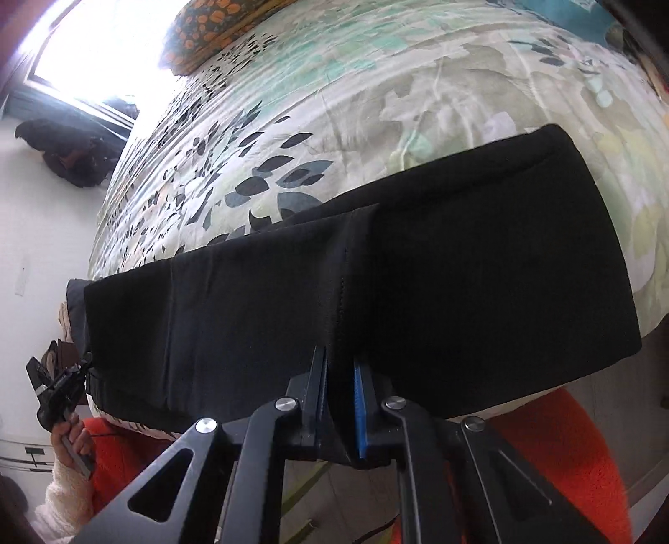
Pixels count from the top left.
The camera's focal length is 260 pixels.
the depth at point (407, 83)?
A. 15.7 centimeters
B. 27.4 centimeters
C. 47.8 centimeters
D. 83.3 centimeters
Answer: A
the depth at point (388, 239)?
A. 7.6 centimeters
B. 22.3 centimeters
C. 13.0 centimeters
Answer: C
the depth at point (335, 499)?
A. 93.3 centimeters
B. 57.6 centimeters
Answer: B
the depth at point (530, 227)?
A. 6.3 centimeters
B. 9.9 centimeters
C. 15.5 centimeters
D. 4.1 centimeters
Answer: B
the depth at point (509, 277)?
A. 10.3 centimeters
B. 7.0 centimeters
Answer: A
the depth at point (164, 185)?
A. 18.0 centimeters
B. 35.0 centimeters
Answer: B
